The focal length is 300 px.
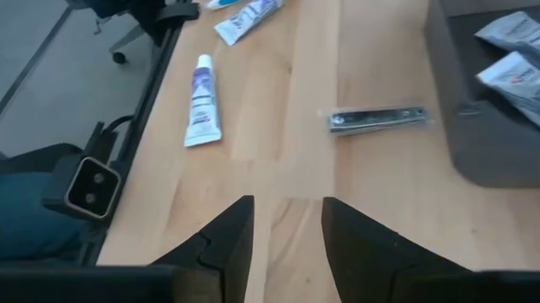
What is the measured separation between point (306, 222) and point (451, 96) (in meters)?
0.15

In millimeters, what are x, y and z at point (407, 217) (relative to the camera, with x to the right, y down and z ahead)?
(98, 47, 211)

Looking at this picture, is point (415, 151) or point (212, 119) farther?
point (212, 119)

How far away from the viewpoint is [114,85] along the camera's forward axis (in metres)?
1.61

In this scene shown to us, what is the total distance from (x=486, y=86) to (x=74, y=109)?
6.050 ft

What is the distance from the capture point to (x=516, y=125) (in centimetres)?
22.5

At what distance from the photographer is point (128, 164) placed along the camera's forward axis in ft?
0.93

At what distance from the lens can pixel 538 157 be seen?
0.683 ft

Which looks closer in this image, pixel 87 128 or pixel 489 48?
pixel 489 48

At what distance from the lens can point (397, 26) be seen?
11.84 inches

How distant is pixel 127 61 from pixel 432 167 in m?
1.82

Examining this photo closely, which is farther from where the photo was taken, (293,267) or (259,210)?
(259,210)

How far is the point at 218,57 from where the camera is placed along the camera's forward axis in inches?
13.08

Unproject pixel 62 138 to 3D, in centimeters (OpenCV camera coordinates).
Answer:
(-107.1, -7.1, 150.8)

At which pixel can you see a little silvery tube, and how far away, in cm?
(378, 119), 24.6 cm

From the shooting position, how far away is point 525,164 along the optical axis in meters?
0.21

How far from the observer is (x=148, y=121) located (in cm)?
30.7

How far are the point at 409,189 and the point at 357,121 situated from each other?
6.6 centimetres
